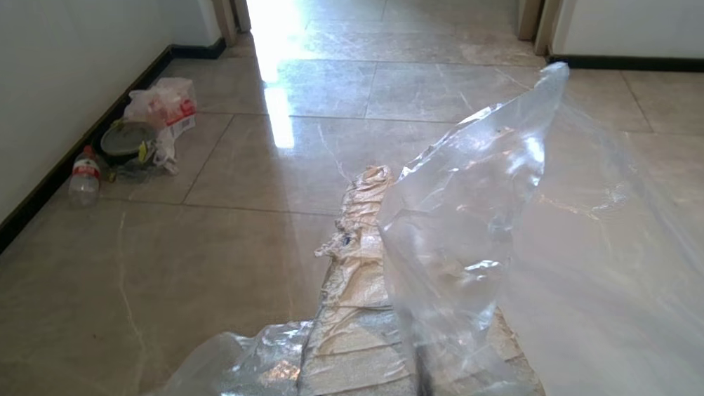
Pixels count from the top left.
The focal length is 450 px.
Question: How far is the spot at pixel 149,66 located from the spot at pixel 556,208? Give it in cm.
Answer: About 137.9 cm

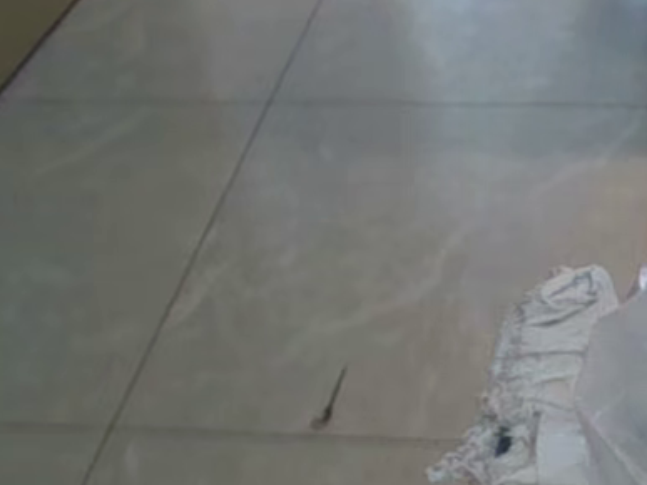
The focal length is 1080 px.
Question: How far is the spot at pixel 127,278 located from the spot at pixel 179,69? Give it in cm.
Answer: About 48.6 cm

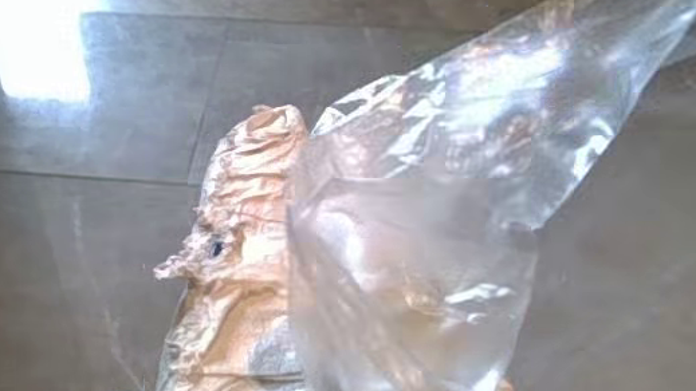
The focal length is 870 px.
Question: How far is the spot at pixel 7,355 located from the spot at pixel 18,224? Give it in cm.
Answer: About 19.3 cm

